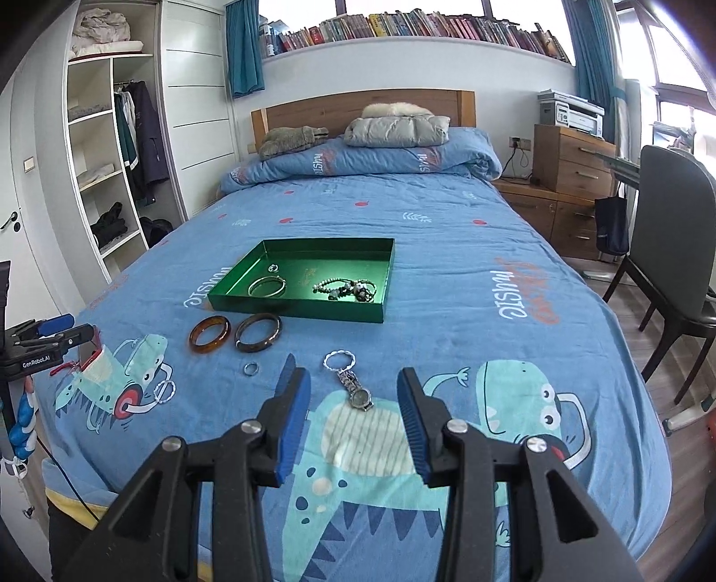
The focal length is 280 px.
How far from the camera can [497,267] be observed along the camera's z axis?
0.475 metres

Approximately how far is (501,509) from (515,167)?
1.993 m

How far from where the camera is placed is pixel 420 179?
1.162m

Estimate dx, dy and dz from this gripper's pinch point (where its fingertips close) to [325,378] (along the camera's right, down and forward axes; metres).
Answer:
(-0.035, 0.054, 0.183)

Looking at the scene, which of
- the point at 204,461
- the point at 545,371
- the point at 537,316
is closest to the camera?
the point at 204,461

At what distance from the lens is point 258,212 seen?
2.998 feet

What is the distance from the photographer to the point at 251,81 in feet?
4.541

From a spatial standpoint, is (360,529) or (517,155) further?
(517,155)

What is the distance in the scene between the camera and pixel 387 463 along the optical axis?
0.226 m

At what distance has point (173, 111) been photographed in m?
1.104

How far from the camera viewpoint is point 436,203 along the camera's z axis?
85.9 centimetres

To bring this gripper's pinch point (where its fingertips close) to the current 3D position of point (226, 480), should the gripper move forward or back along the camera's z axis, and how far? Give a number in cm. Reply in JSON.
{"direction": "back", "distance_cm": 7.6}

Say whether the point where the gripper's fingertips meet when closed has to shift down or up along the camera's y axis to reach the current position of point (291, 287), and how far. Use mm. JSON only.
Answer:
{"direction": "up", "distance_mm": 60}

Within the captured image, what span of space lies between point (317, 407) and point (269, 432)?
220mm

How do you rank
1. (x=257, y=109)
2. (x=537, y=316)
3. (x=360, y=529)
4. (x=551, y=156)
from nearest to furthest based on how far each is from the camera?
1. (x=360, y=529)
2. (x=537, y=316)
3. (x=551, y=156)
4. (x=257, y=109)

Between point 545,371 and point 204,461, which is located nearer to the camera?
point 204,461

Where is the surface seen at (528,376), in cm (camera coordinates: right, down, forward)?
(20.7, 8.9, 27.1)

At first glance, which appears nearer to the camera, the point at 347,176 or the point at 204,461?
the point at 204,461

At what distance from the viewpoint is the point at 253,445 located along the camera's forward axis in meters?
0.070

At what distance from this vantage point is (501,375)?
28.0cm

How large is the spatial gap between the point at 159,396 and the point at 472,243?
66.3 cm

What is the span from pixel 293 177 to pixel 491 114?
136.5 centimetres

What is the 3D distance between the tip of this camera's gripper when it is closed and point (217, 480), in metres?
0.085

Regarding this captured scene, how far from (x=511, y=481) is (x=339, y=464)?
8.09 inches

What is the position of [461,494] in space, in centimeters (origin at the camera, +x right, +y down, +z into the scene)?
(2.6, 4.6, 5.0)

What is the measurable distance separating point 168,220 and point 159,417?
1703mm

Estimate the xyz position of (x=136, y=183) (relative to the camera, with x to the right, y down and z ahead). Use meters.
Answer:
(-1.234, -0.666, 1.084)
